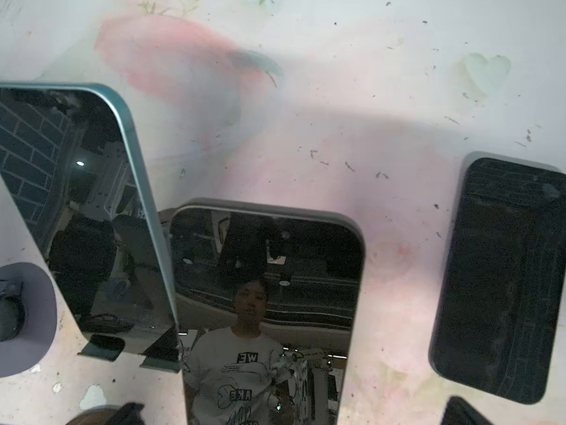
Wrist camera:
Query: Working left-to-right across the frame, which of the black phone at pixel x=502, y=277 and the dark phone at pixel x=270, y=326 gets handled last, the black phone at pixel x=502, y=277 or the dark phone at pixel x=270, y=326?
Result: The black phone.
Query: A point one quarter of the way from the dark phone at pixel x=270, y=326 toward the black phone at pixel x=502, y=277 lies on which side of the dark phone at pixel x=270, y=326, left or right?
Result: Right.
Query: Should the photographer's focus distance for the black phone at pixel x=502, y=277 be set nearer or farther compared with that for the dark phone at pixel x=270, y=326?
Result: Farther.
